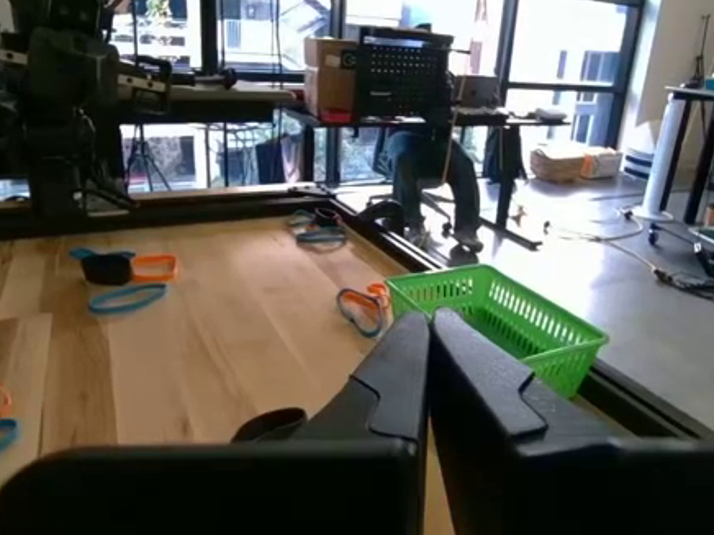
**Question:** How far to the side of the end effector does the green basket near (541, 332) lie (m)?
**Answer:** 0.119m right, approximately.

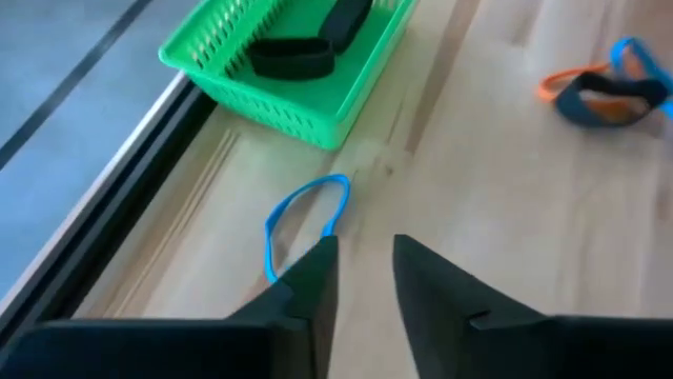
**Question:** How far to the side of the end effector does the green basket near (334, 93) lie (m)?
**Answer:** 0.013m left, approximately.

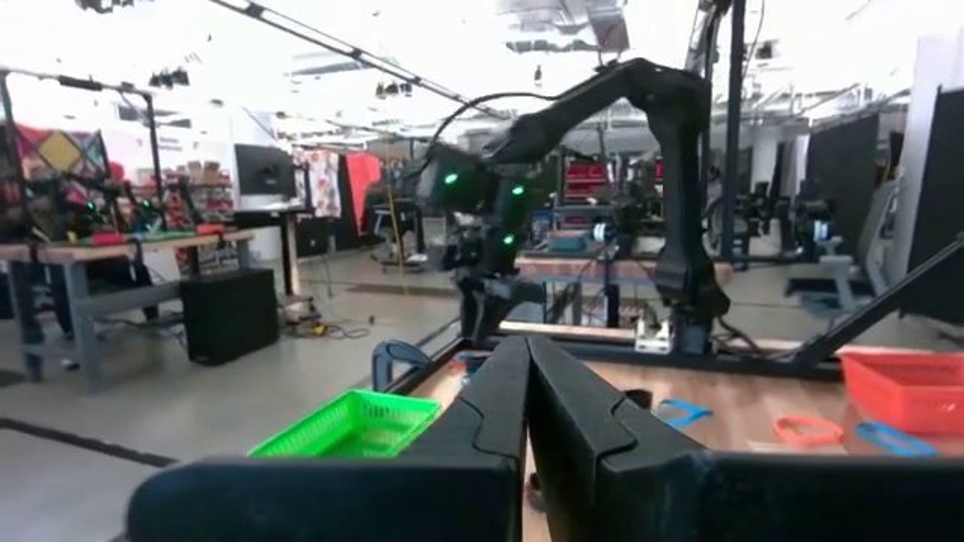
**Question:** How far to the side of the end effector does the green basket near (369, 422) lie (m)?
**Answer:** 0.133m left, approximately.

